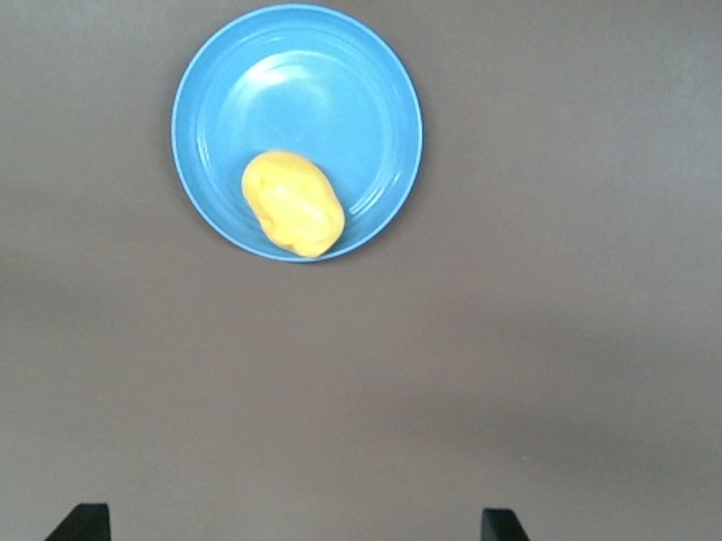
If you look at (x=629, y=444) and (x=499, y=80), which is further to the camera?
(x=629, y=444)

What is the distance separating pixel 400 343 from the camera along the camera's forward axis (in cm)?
56.3

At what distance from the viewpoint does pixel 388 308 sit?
0.556 meters

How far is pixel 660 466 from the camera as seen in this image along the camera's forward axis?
0.589 meters

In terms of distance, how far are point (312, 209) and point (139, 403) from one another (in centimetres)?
25.4

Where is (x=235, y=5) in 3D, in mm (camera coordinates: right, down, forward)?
(-100, -210, 503)

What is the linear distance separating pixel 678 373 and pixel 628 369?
46mm

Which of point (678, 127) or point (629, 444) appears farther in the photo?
point (629, 444)

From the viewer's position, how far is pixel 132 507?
0.598m

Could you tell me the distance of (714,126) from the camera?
0.525 meters

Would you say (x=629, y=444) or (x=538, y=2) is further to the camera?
(x=629, y=444)

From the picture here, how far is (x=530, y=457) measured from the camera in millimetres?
587

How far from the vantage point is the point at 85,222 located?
21.21 inches

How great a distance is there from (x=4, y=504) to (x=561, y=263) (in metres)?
0.575

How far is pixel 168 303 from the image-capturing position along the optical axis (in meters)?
0.554

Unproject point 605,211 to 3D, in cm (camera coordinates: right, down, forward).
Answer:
(20.6, -5.0, 53.9)

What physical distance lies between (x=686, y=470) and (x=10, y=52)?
2.297 feet

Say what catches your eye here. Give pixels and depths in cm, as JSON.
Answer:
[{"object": "potato", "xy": [294, 204], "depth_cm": 48.6}, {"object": "plate", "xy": [307, 69], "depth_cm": 50.7}]
